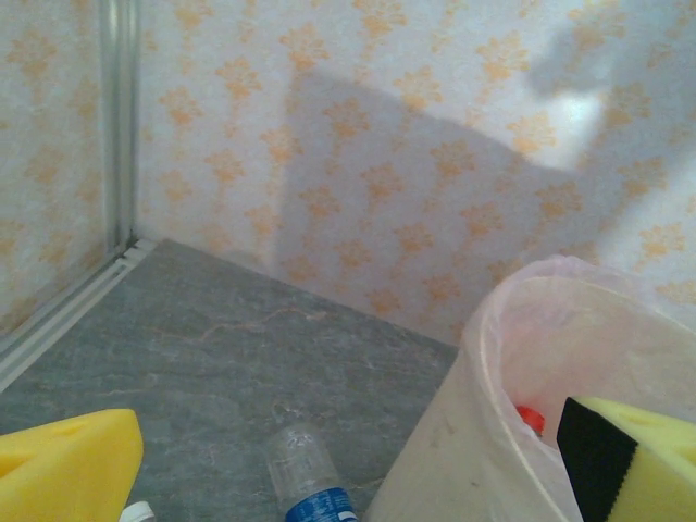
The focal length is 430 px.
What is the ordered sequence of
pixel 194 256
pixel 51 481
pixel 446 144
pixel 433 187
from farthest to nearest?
pixel 194 256, pixel 433 187, pixel 446 144, pixel 51 481

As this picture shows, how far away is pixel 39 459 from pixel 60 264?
62.2 cm

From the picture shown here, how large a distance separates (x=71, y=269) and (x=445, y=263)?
0.540 meters

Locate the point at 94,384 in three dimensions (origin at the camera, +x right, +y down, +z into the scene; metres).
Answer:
(-0.276, 0.136, 0.471)

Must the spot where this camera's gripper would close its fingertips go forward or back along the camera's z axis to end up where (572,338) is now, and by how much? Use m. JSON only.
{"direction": "forward", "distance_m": 0.289}

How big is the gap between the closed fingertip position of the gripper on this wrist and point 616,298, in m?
0.346

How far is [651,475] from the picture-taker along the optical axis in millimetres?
66

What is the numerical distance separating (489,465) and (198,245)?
1.907 feet

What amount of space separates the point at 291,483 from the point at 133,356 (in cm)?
25.2

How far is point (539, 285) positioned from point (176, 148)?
50.6 cm

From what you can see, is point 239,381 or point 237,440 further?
point 239,381

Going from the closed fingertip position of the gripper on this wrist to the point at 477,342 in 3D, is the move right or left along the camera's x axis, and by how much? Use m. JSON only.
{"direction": "right", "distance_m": 0.079}

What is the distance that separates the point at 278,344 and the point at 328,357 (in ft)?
0.238

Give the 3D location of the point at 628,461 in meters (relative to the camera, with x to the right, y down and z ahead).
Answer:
(0.048, 0.033, 0.071)

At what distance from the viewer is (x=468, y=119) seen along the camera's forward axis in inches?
19.86

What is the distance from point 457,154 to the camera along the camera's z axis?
1.738 ft

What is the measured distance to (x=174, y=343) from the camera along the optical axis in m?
0.545

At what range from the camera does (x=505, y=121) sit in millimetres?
497

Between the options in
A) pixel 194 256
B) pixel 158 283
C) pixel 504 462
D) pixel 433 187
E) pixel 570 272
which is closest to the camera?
pixel 504 462

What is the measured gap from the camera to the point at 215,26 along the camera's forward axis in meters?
0.503

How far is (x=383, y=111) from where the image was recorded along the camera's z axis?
0.519 meters

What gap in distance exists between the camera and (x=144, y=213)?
677 mm

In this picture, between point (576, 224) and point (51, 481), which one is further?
point (576, 224)

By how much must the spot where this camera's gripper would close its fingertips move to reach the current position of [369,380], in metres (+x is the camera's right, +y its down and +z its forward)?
(0.036, 0.129, 0.499)

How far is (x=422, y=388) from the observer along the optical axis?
1.996 ft

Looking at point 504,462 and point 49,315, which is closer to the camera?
point 504,462

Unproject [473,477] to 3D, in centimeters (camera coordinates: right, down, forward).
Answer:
(7.0, 11.6, 22.8)
